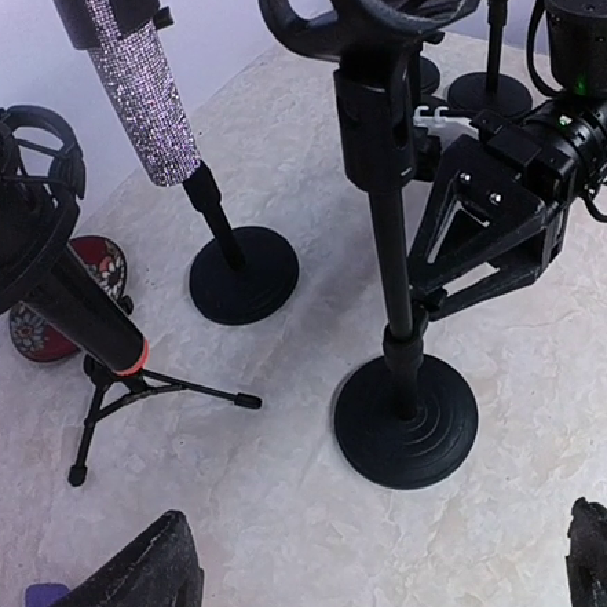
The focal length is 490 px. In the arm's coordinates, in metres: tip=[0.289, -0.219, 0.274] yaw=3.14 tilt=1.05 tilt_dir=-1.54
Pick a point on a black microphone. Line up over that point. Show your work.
Black microphone: at (7, 219)
Spot straight below the gripper: (409, 570)
Gap right in the image ≈ -0.128 m
Gap up in the image ≈ 0.090 m
Image right, in the arm's axes = (cos(yaw), sin(yaw)) = (cos(3.14), sin(3.14)) = (-1.000, 0.002)
Image up, in the arm's axes = (-sin(yaw), cos(yaw)) = (-0.002, -1.000)
Move = gap right × image right + gap up × image up = -0.128 × (-1.000, 0.002) + 0.090 × (-0.002, -1.000) = (0.128, -0.090) m
New position = tip + move = (0.289, -0.219) + (0.128, -0.090) = (0.417, -0.309) m
Length of the move = √(0.128² + (-0.090)²) = 0.156 m
Lined up before the move (within 0.02 m)? 0.156 ≥ 0.02, so no
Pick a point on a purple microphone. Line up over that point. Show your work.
Purple microphone: at (245, 271)
Spot straight below the gripper: (409, 570)
Gap right in the image ≈ -0.142 m
Gap up in the image ≈ 0.263 m
Image right, in the arm's axes = (cos(yaw), sin(yaw)) = (cos(3.14), sin(3.14)) = (-1.000, 0.002)
Image up, in the arm's axes = (-sin(yaw), cos(yaw)) = (-0.002, -1.000)
Move = gap right × image right + gap up × image up = -0.142 × (-1.000, 0.002) + 0.263 × (-0.002, -1.000) = (0.141, -0.263) m
New position = tip + move = (0.289, -0.219) + (0.141, -0.263) = (0.430, -0.482) m
Length of the move = √(0.141² + (-0.263)²) = 0.298 m
Lined up before the move (within 0.02 m)? 0.298 ≥ 0.02, so no
